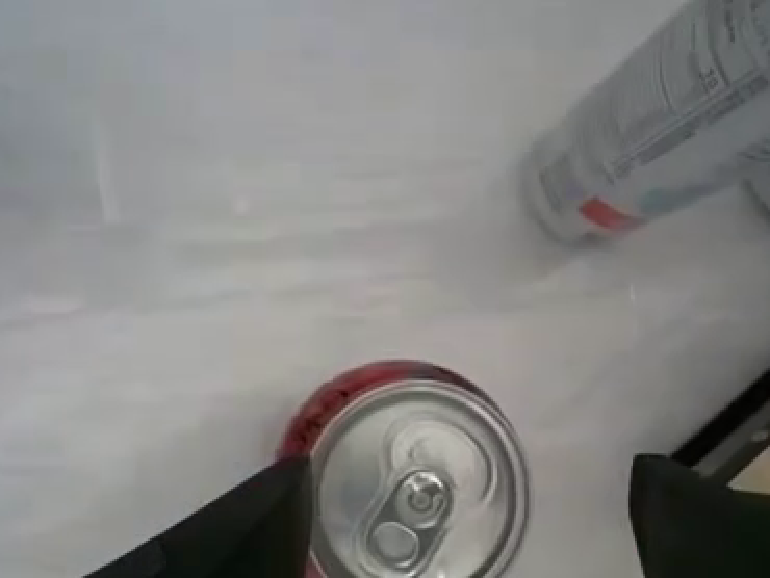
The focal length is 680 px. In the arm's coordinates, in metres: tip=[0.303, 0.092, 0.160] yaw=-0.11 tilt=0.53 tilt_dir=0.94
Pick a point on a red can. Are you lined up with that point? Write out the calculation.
Red can: at (411, 506)
Where the gripper would land: (401, 469)
Gap right in the image: about 0.002 m
Gap up in the image: about -0.008 m
Image right, in the arm's axes = (cos(yaw), sin(yaw)) = (cos(-0.11), sin(-0.11)) = (0.994, -0.110)
Image up, in the arm's axes = (-sin(yaw), cos(yaw)) = (0.110, 0.994)
Move = gap right * image right + gap up * image up = 0.002 * (0.994, -0.110) + (-0.008) * (0.110, 0.994) = (0.001, -0.008) m
New position = tip + move = (0.303, 0.092) + (0.001, -0.008) = (0.304, 0.084) m
Length of the move = sqrt(0.001^2 + (-0.008)^2) = 0.008 m
Lined up (within 0.02 m)? 0.008 < 0.02, so yes
